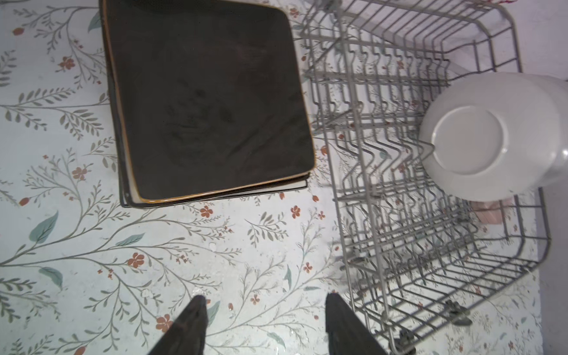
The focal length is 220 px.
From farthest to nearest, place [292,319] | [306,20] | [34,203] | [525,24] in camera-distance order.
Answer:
[525,24], [306,20], [292,319], [34,203]

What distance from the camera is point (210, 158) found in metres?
0.226

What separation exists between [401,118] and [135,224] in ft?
1.531

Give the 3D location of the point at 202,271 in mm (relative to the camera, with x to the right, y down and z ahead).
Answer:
(-102, 109, 262)

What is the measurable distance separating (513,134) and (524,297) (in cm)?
48.4

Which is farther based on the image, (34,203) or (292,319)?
(292,319)

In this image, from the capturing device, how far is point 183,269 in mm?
253

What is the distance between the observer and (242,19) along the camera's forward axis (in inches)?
10.17

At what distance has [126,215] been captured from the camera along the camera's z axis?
235 mm

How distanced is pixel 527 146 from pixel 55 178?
562mm

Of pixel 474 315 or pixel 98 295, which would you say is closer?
pixel 98 295

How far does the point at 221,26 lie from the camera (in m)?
0.247

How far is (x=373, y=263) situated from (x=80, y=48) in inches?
18.87

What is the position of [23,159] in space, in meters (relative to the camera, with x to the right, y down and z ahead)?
(-0.263, -0.017, 0.201)

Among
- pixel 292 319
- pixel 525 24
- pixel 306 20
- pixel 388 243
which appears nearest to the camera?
pixel 292 319

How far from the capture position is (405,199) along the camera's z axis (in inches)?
16.63

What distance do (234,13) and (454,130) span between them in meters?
0.371

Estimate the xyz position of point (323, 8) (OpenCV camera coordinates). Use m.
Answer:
(0.062, -0.252, 0.359)

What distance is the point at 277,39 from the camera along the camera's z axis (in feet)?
0.901

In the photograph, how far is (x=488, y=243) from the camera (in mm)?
519

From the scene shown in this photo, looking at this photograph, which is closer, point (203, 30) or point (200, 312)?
point (200, 312)

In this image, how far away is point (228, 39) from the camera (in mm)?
249

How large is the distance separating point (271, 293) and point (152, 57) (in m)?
0.295
